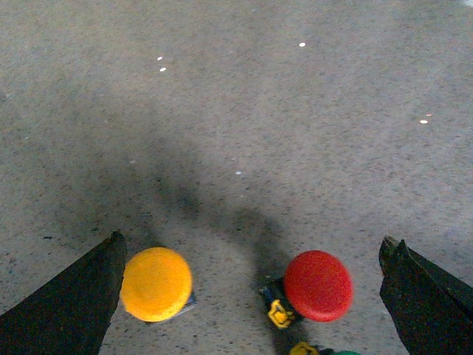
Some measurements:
Question: find the forward offset of the yellow button from the fingertips along the tool axis
Measure in m.
Answer: About 0.033 m.

Question: how far left-right is the yellow button relative to the hand
Measure in m.
Answer: Best guess: 0.042 m to the left.

Question: Where does the yellow button lie vertically with respect to the gripper's line of approach, according to the wrist camera in m?
Answer: A correction of 0.056 m down.

